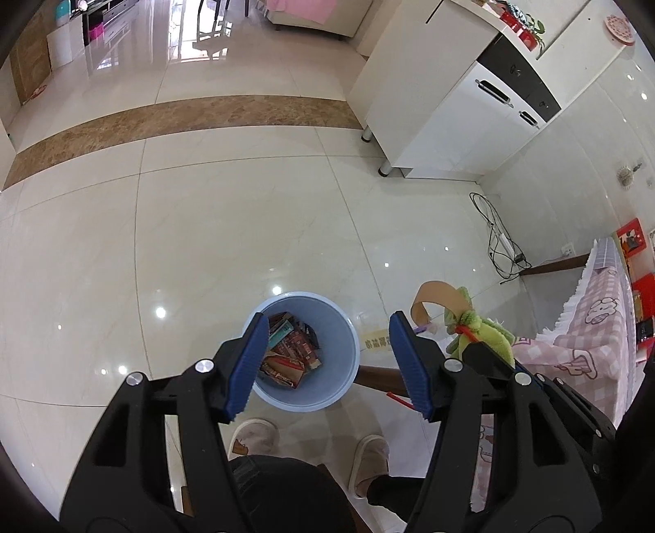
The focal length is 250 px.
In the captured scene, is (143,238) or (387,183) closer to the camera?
(143,238)

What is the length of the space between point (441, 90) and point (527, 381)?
3.108ft

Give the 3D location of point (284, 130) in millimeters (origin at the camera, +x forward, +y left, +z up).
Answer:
(1018, 197, 540)

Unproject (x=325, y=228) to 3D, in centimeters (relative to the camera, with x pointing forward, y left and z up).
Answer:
(88.7, 1.3, 8.6)

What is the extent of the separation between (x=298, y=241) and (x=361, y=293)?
27.3cm

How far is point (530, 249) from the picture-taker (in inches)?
47.95

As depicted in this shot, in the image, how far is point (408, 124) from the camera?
0.897 meters

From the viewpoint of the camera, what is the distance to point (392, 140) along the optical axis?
39.58 inches

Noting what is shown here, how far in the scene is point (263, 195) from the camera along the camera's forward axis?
0.848m

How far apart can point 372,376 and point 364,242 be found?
0.529m

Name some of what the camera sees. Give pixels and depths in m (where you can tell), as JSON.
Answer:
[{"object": "pink checked cloth", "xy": [590, 340]}, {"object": "light blue trash bin", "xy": [336, 328], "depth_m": 0.550}, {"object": "white cabinet", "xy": [459, 107], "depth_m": 0.737}, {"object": "wooden bar", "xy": [377, 375], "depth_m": 0.481}]

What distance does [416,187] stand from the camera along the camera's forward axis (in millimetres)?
1176

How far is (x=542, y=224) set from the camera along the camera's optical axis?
3.666 feet

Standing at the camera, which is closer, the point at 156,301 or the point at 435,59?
the point at 156,301

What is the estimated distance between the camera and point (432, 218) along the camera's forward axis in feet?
3.700

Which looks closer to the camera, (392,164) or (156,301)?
(156,301)

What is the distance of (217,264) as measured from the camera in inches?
27.59

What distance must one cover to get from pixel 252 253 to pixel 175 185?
15.04 inches
